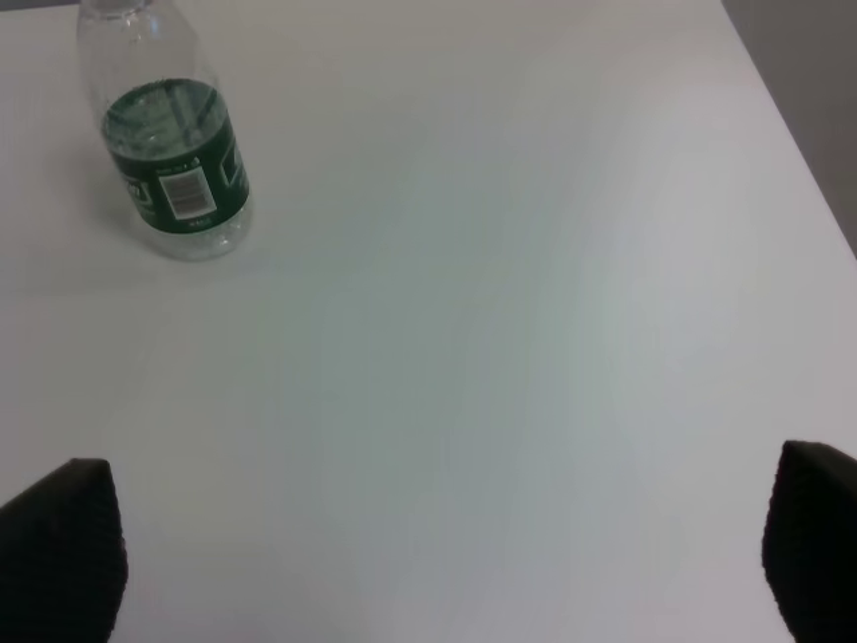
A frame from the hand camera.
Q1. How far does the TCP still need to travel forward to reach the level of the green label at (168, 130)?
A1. 0.276 m.

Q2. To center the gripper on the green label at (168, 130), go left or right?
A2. Left.

